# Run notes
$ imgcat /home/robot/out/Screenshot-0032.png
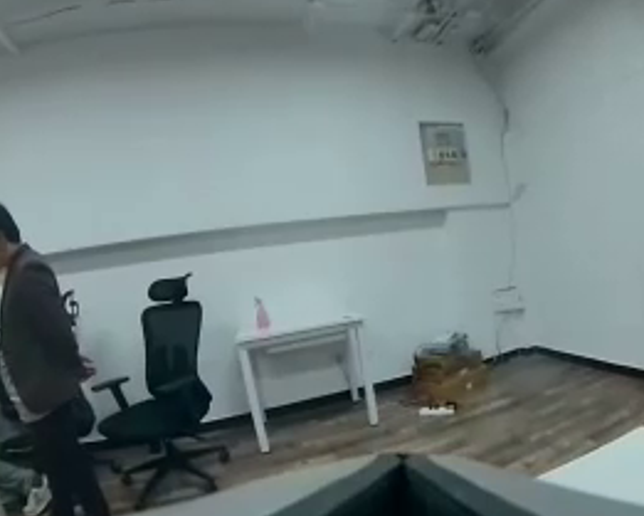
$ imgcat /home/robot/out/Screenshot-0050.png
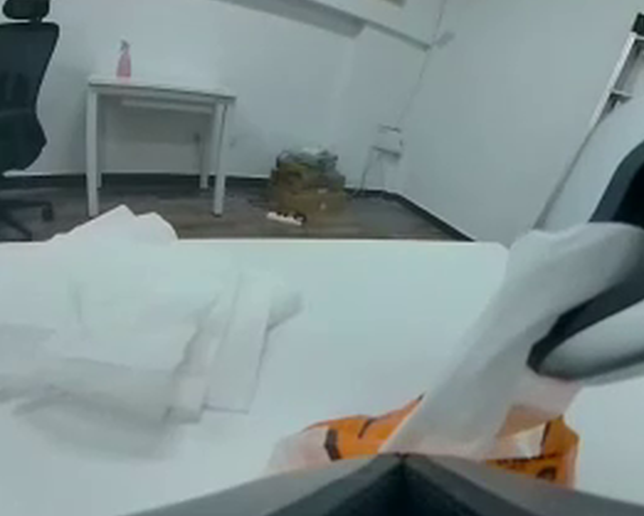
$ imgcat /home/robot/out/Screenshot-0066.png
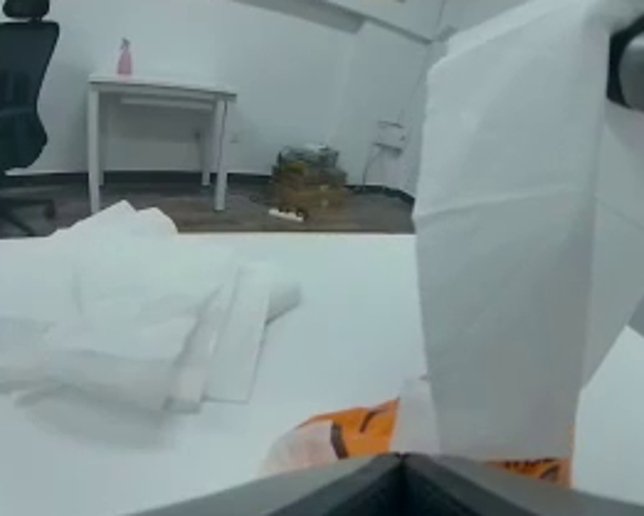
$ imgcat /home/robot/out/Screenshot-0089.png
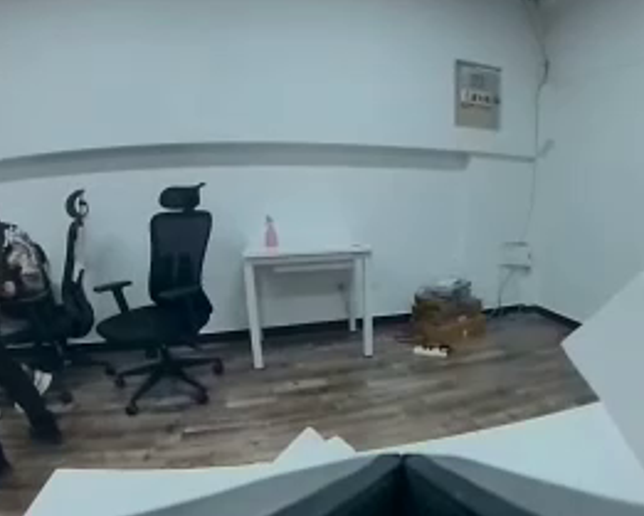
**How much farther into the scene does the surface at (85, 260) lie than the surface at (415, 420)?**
approx. 59 cm

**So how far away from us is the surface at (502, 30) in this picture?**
approx. 234 cm

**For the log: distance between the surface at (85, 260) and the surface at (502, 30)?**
approx. 323 cm

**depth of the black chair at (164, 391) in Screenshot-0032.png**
approx. 164 cm

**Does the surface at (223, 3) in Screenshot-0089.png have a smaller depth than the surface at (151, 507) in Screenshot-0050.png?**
no

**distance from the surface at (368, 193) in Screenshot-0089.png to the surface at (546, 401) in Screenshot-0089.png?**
approx. 168 cm

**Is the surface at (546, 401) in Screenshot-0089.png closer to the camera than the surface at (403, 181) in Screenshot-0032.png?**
yes

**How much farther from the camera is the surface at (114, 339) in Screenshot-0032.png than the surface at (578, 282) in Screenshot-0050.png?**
217 cm

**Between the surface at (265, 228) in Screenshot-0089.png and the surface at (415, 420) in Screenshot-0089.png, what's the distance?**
approx. 139 cm

